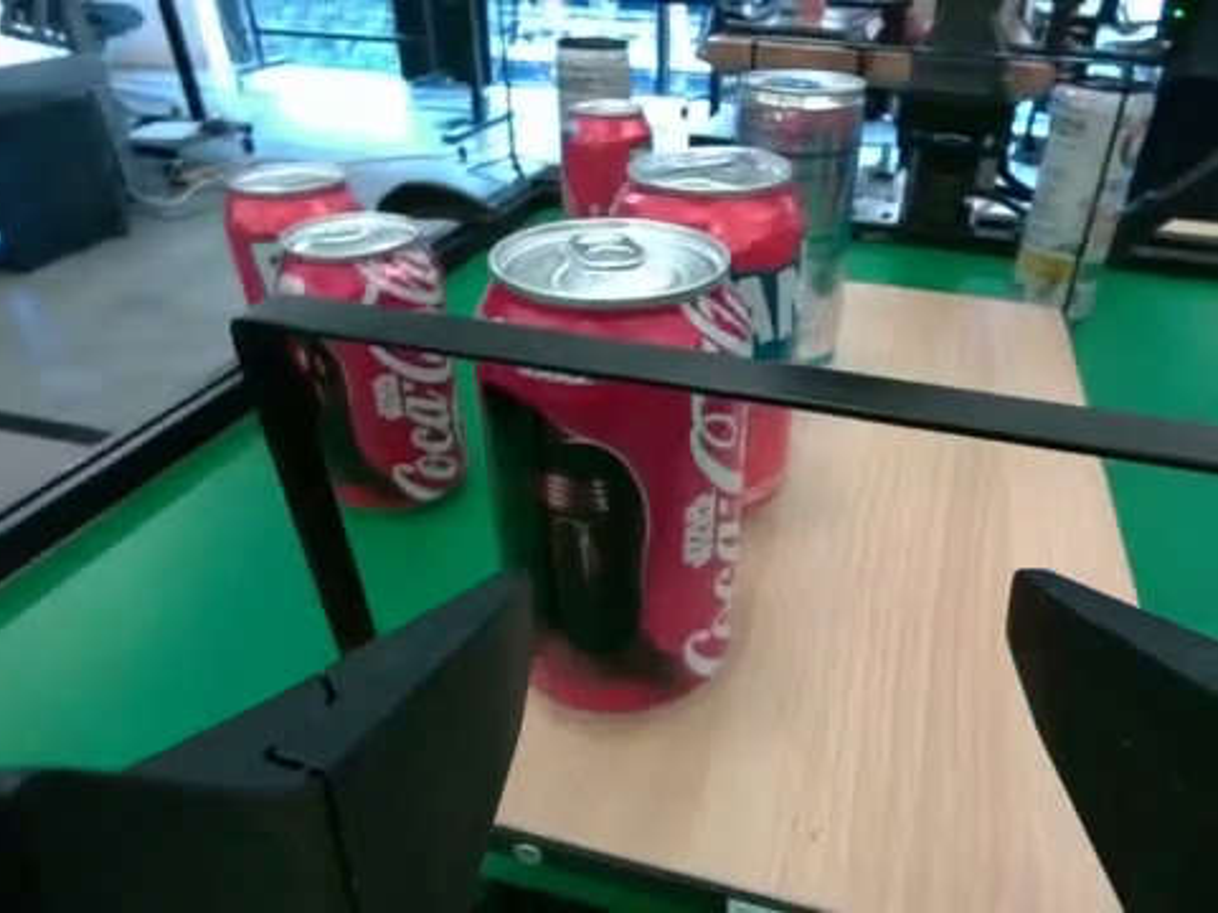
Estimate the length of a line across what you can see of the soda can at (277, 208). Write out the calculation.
Physical span ≈ 6.3 cm
Opposite edges: (231, 252), (324, 166)
Apparent span = √((324 − 231)² + (252 − 166)²) = 127 px
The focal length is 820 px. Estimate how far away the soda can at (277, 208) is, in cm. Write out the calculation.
Depth = focal length × physical span ÷ apparent span = 820 × 6.3 ÷ 127 = 40.7 cm
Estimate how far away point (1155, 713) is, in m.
0.08
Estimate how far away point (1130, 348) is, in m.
0.57
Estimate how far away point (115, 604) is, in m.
0.32
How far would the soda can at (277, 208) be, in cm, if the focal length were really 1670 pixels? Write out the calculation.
Depth = focal length × physical span ÷ apparent span = 1670 × 6.3 ÷ 127 = 82.8 cm
